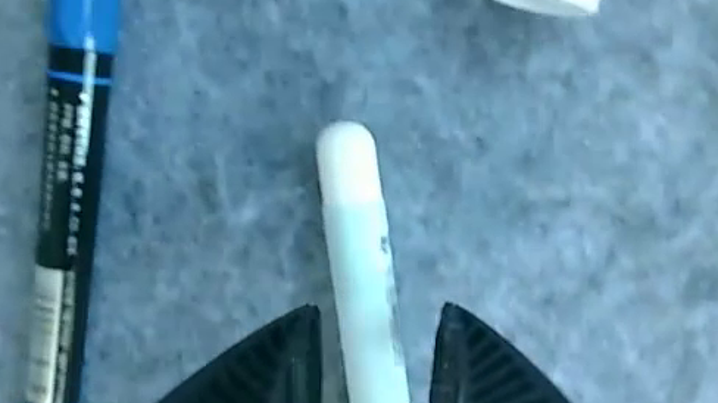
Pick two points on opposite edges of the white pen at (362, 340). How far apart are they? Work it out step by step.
Physical span ≈ 1.1 cm
Opposite edges: (341, 343), (397, 336)
Apparent span = √((397 - 341)² + (343 - 336)²) = 56 px
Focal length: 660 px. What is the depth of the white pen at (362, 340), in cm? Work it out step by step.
Depth = focal length · physical span / apparent span = 660 · 1.1 / 56 = 13.0 cm
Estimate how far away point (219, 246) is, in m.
0.134
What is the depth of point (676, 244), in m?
0.138
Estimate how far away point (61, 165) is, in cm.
11.9
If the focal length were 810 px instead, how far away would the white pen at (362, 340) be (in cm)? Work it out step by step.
Depth = focal length · physical span / apparent span = 810 · 1.1 / 56 = 15.9 cm
